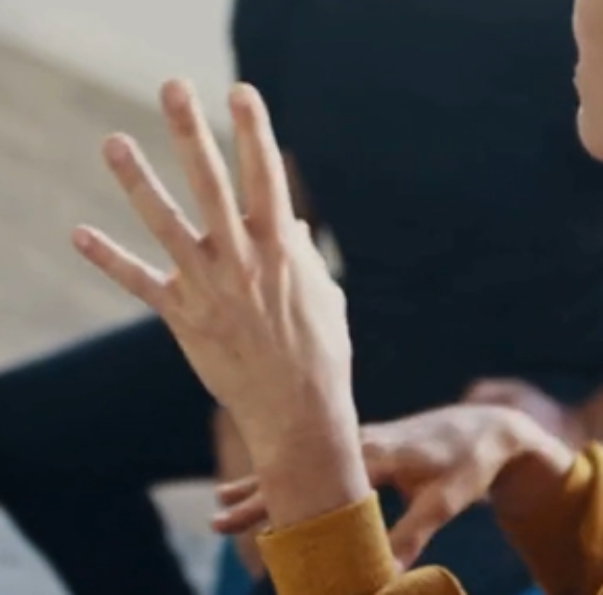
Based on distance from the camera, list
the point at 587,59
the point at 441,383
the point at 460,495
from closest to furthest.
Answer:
1. the point at 587,59
2. the point at 460,495
3. the point at 441,383

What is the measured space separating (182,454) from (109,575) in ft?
0.52

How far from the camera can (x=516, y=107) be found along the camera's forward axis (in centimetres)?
124

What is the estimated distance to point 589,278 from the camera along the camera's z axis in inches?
50.7

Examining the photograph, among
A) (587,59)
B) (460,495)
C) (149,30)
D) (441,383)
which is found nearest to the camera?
(587,59)

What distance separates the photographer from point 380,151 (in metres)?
1.31

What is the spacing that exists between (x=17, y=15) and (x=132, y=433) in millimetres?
2584

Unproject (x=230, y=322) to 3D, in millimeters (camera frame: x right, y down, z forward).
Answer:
(-38, 13, 738)

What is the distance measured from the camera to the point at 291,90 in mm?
1376

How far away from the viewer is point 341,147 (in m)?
1.34

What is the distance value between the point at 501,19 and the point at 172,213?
1.98ft

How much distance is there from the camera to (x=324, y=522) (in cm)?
74

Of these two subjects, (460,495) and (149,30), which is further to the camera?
(149,30)

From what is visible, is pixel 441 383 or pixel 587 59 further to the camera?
pixel 441 383

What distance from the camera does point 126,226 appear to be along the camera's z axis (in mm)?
2647

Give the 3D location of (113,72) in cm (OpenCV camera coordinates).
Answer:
(-47, -56, 345)

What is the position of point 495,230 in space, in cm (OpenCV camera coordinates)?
(18, -6, 128)

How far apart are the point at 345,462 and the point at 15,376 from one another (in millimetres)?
728

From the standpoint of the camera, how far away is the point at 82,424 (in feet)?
4.48

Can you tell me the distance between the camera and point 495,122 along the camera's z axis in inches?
49.3

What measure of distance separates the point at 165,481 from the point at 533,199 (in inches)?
18.7

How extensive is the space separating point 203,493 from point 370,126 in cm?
82

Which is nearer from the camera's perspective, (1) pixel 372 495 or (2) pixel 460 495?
(1) pixel 372 495
